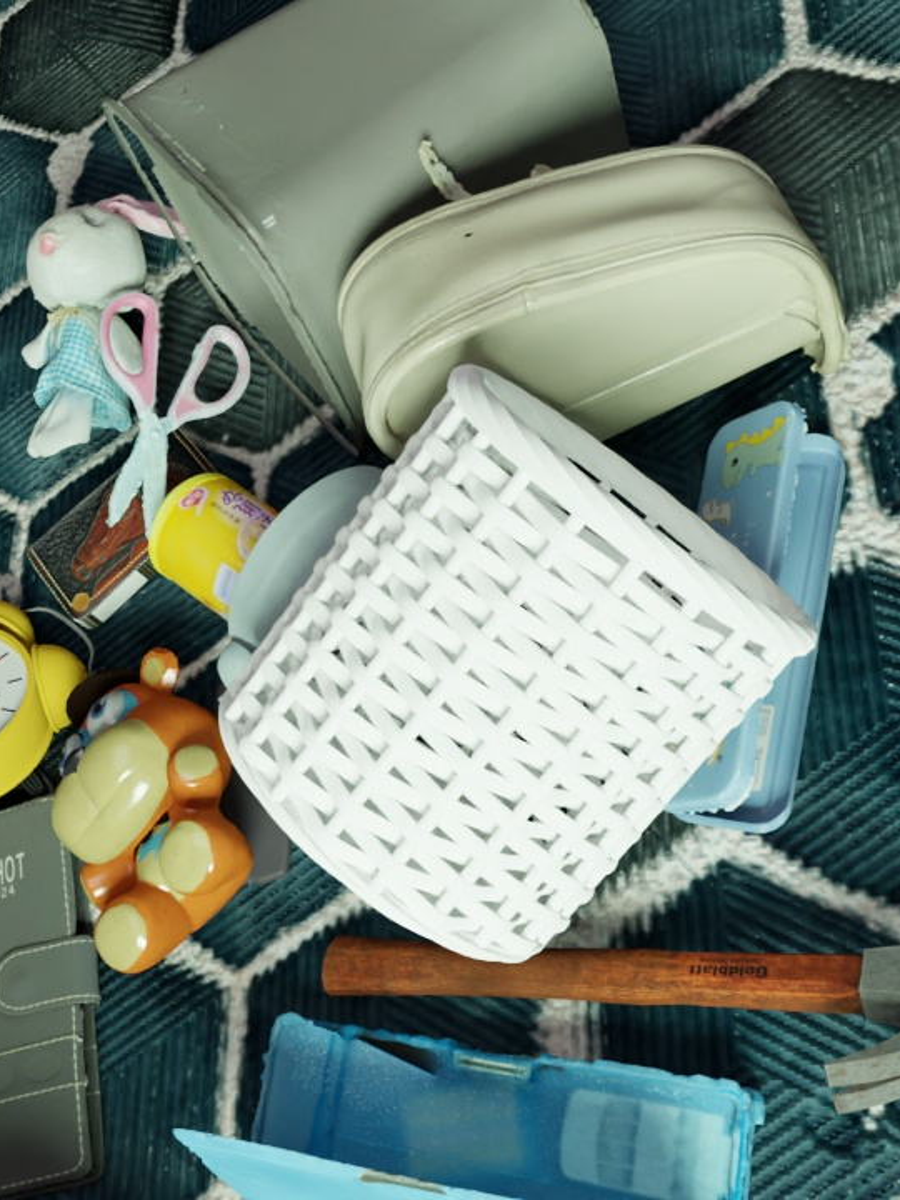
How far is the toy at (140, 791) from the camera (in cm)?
79.6
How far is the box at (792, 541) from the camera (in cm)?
73.0
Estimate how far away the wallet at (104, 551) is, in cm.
92.8
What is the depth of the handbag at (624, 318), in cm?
76.5
